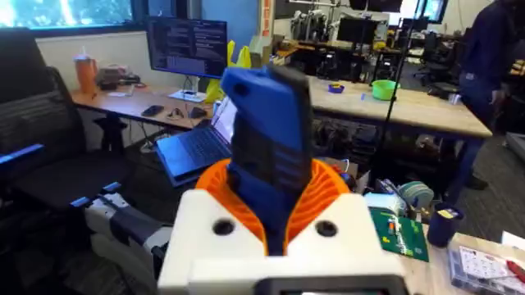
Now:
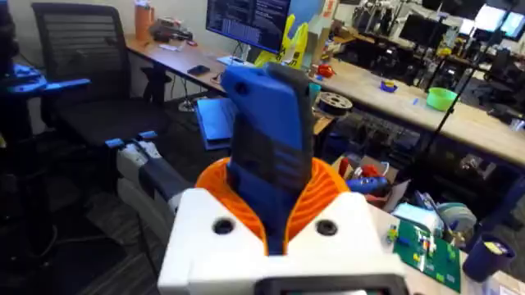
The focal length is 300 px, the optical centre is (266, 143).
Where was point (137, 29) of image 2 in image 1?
[81, 83]
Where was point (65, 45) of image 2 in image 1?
[7, 114]
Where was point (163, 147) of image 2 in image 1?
[129, 195]
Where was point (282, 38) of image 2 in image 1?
[227, 63]
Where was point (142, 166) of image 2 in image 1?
[112, 217]
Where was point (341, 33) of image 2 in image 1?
[283, 46]
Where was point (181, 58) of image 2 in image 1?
[133, 102]
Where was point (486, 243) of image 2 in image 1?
[439, 212]
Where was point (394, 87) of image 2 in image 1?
[341, 87]
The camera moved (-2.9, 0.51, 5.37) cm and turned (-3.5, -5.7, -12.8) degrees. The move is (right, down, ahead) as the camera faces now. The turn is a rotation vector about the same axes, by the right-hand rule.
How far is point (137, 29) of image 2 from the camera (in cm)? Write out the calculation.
Same point in image 1: (81, 83)
Lens distortion: small
Without the rotation = (81, 83) rotated by (3.5, 5.7, 12.8) degrees = (136, 32)
Disparity in y = 32 - 29 = 3 px, too small to triangulate
Depth ≈ 208.3 cm
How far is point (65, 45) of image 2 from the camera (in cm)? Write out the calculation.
Same point in image 1: (7, 114)
Lens distortion: small
Without the rotation = (7, 114) rotated by (3.5, 5.7, 12.8) degrees = (66, 48)
Disparity in y = 48 - 45 = 3 px, too small to triangulate
Depth ≈ 173.6 cm
